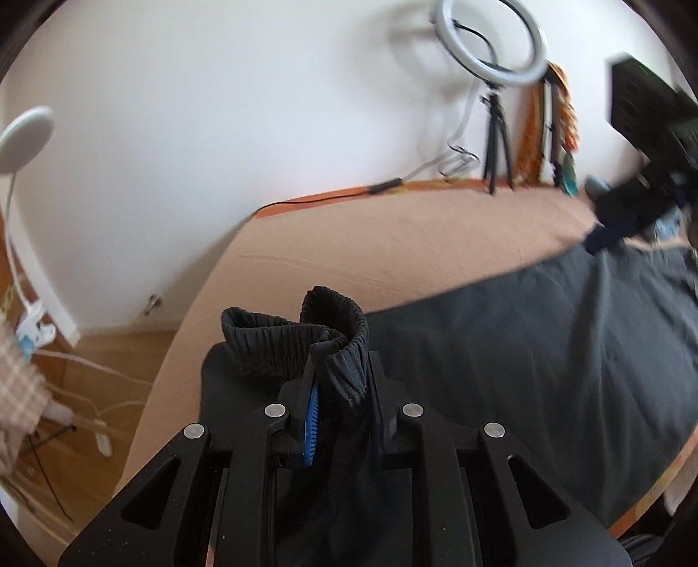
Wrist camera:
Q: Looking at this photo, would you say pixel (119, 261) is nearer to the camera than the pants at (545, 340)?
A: Nope.
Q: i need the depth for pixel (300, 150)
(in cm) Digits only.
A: 49.3
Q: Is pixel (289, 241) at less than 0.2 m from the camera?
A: Nope.
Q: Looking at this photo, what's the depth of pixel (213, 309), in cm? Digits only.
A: 25.0
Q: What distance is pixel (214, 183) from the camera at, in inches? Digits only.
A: 20.3
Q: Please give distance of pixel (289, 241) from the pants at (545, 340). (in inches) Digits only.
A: 12.3
